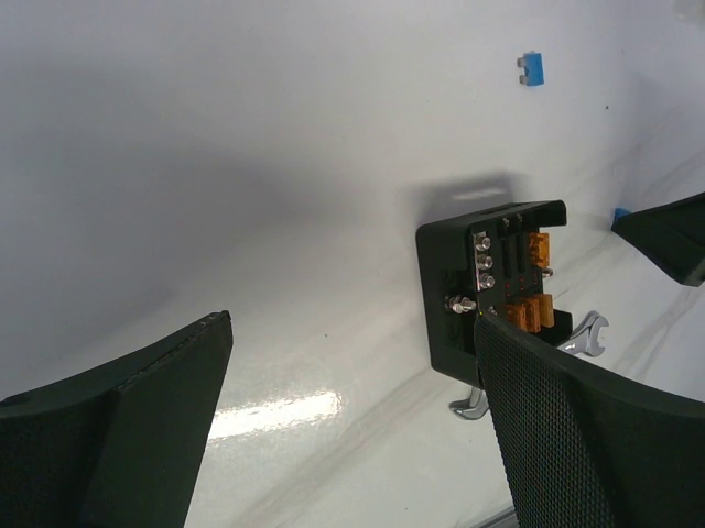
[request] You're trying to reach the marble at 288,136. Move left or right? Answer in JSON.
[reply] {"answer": "left"}
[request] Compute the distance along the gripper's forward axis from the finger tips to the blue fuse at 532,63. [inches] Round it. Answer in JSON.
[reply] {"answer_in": 7}
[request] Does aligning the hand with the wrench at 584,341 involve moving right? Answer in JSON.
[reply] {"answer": true}
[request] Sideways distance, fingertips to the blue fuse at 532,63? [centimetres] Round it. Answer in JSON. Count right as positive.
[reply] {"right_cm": 12}
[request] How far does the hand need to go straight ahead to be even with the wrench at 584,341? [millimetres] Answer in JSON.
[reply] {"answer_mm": 80}
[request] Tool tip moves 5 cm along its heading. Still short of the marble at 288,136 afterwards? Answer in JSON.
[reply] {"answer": true}
